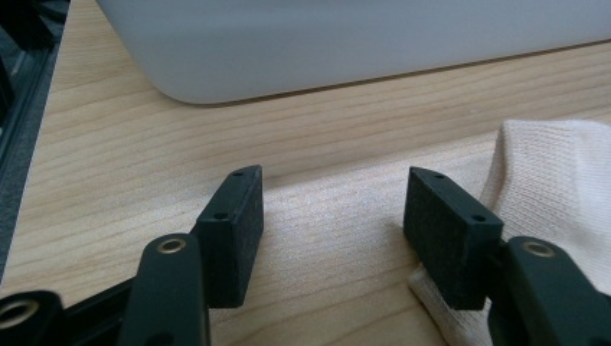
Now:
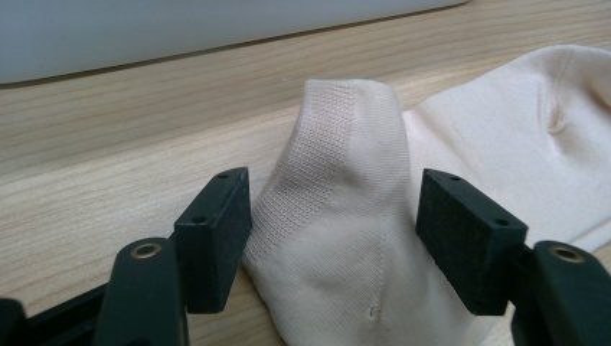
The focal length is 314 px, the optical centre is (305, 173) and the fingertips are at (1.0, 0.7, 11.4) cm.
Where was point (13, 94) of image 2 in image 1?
[218, 113]
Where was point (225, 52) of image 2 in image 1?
[406, 79]
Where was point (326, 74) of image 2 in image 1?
[518, 107]
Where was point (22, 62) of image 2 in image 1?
[236, 85]
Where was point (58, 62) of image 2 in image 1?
[263, 85]
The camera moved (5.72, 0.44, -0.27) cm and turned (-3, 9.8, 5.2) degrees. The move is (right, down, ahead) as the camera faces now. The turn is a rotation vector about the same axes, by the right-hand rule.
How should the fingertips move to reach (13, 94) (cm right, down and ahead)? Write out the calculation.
In image 1: (218, 113)
Lens distortion: small
With the camera's turn undone = (218, 113) rotated by (3, -9.8, -5.2) degrees = (149, 102)
Disparity in x = 149 − 13 = 136 px
Pixels from centre = 149 − 305 = -156 px
Depth = (focal length × move right − pixels from centre × move ahead) ÷ disparity = (314 × 5.72 − (-156) × (-0.27)) ÷ 136 = (1796.08 − 42.12) ÷ 136 = 1753.96 ÷ 136 = 12.9 cm
Right of the camera = (x − centre x) × depth ÷ focal length = (13 − 305) × 12.9 ÷ 314 = -12.0 cm
Down from the camera = (y − centre y) × depth ÷ focal length = (94 − 173) × 12.9 ÷ 314 = -3.2 cm
Offset = (right, down, depth) − fingertips = (-12.0, -3.2, 12.9) − (1.0, 0.7, 11.4) = (-13.0, -3.9, 1.5) cm
Between the fingers? no
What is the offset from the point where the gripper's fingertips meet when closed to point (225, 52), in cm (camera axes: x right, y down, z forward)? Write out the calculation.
In image 1: (406, 79)
Lens distortion: small
With the camera's turn undone = (406, 79) rotated by (3, -9.8, -5.2) degrees = (341, 58)
Disparity in x = 341 − 225 = 116 px
Pixels from centre = 341 − 305 = 36 px
Depth = (focal length × move right − pixels from centre × move ahead) ÷ disparity = (314 × 5.72 − 36 × (-0.27)) ÷ 116 = (1796.08 − (-9.72)) ÷ 116 = 1805.8 ÷ 116 = 15.6 cm
Right of the camera = (x − centre x) × depth ÷ focal length = (225 − 305) × 15.6 ÷ 314 = -4.0 cm
Down from the camera = (y − centre y) × depth ÷ focal length = (52 − 173) × 15.6 ÷ 314 = -6.0 cm
Offset = (right, down, depth) − fingertips = (-4.0, -6.0, 15.6) − (1.0, 0.7, 11.4) = (-5.0, -6.7, 4.2) cm
Between the fingers? no
